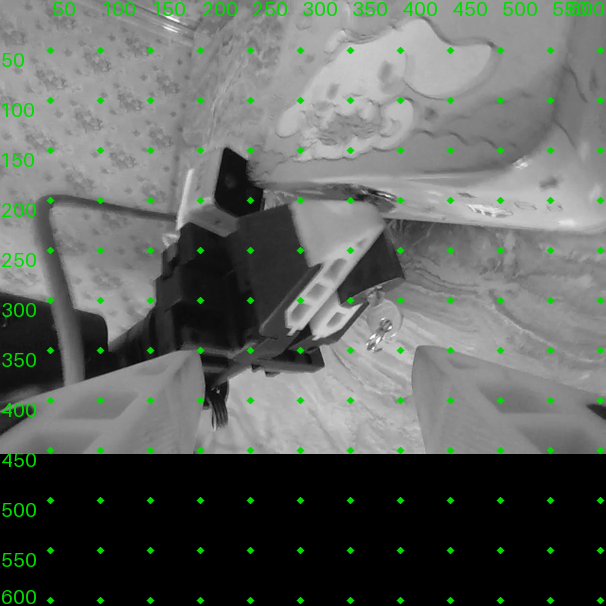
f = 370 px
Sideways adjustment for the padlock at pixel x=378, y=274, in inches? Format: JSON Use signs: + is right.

{"right_in": 1.2}

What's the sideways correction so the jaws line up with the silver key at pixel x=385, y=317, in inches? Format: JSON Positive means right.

{"right_in": 1.3}

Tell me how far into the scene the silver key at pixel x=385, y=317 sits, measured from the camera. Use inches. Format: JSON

{"value_in": 6.1}

